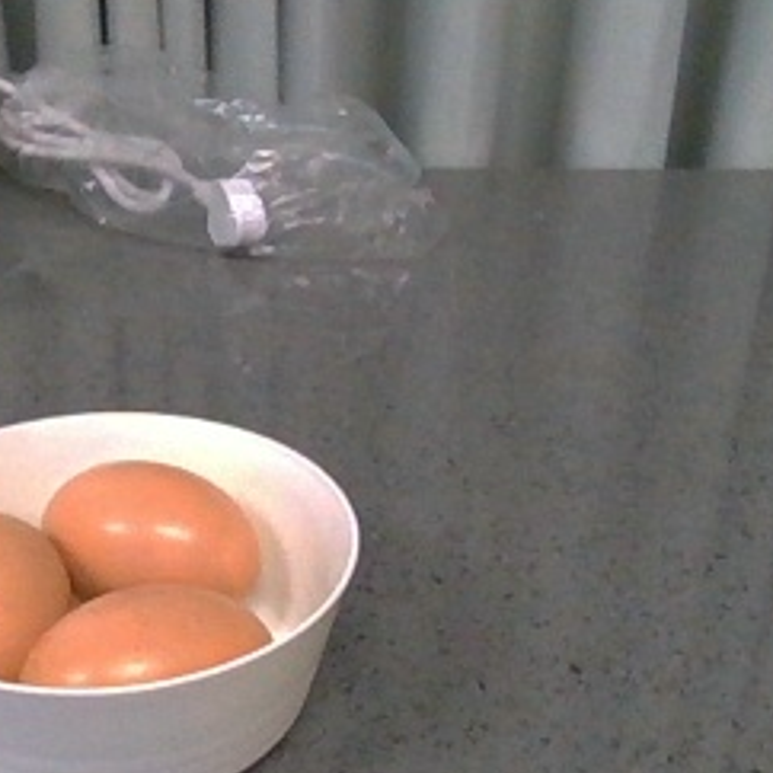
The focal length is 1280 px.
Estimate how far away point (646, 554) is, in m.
0.37
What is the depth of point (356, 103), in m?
0.68
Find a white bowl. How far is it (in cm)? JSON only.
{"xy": [126, 745], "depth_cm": 25.8}
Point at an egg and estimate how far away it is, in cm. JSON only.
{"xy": [132, 522], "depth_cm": 31.1}
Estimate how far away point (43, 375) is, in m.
0.48
